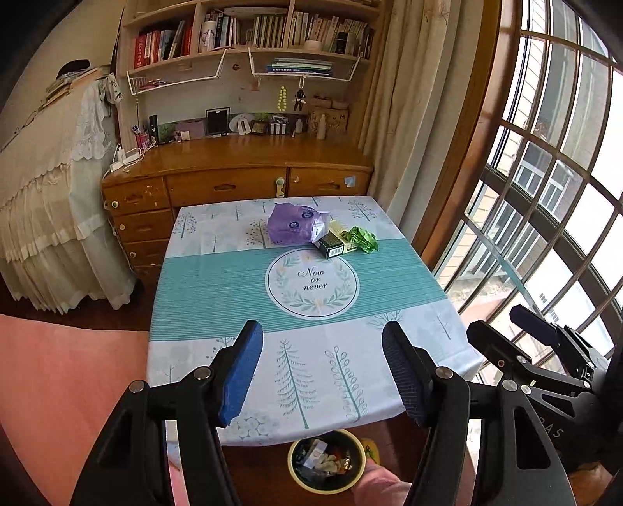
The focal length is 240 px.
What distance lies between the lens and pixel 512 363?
0.10 meters

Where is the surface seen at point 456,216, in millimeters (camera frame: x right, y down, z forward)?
(516, -199, 804)

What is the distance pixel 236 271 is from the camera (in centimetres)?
53.0

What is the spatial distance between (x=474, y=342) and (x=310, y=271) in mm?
447

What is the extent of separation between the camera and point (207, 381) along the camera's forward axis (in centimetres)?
7.4

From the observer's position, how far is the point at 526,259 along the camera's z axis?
1.762 feet

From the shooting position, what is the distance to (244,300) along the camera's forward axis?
47.8cm

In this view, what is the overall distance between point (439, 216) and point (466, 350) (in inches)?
20.83

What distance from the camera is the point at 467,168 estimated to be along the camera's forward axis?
65.3 centimetres

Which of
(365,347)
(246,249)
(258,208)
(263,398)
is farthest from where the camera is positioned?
(258,208)

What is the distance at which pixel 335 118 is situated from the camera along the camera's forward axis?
108.0 cm

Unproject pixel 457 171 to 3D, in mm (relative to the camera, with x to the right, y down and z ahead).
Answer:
(454, -325, 666)

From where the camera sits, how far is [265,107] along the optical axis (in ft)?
3.51

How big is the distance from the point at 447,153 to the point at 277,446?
4.270 feet

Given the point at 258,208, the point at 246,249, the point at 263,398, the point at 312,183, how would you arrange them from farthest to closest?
the point at 312,183 → the point at 258,208 → the point at 246,249 → the point at 263,398

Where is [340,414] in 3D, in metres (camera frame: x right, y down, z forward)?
(0.030, 0.241, 0.340)

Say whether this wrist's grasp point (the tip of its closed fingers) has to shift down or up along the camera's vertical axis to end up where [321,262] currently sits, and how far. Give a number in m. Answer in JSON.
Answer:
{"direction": "up", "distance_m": 0.048}

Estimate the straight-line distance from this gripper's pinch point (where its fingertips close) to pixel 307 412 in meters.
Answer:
0.29

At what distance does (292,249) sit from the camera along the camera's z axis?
1.989 feet

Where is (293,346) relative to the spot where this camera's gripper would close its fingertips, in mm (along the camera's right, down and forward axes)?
(-53, 111, 291)

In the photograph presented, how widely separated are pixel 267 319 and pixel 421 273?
0.41 meters

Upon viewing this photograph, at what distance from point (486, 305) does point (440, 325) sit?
1.26m

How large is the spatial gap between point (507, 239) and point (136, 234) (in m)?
1.53

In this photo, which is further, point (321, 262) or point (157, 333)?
point (321, 262)

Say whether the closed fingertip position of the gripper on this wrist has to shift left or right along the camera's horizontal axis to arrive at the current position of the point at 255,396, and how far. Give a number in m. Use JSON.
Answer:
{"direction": "left", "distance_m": 0.110}

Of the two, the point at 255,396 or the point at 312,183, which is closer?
the point at 255,396

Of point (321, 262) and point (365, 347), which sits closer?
point (365, 347)
